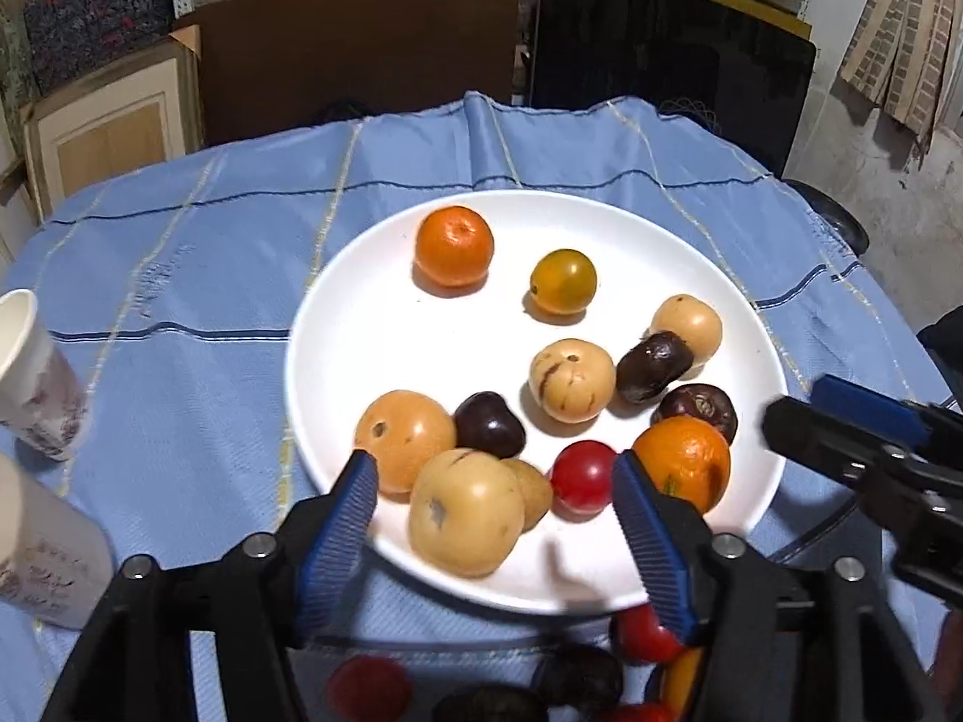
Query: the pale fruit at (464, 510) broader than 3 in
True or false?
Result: False.
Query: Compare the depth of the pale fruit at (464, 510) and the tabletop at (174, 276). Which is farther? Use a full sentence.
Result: Between the tabletop at (174, 276) and the pale fruit at (464, 510), the one that lies farther from the camera is the tabletop.
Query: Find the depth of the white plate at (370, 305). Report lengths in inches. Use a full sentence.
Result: The distance from the camera to the white plate at (370, 305) is 9.5 in.
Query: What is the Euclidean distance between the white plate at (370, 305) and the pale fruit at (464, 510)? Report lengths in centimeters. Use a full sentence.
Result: Taking depth into account, the white plate at (370, 305) and the pale fruit at (464, 510) are 14.2 cm apart.
